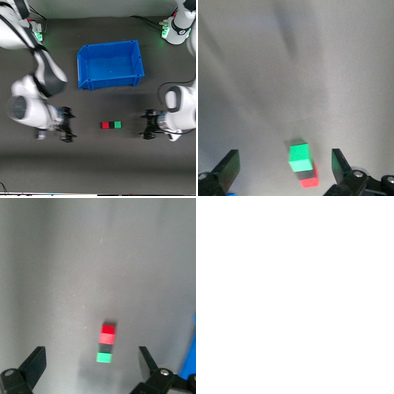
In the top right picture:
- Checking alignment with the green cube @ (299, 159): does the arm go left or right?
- right
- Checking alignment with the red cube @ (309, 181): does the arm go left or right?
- right
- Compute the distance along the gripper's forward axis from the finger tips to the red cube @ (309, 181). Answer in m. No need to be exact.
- 0.17 m
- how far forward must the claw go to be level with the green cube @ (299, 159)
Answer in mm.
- 105 mm
